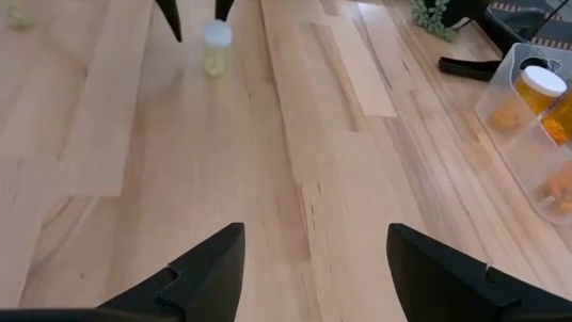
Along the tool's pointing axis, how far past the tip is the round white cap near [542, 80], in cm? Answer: 28.0cm
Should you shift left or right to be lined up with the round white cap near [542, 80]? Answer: right
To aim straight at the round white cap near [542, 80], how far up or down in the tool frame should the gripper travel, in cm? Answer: 2.4cm up
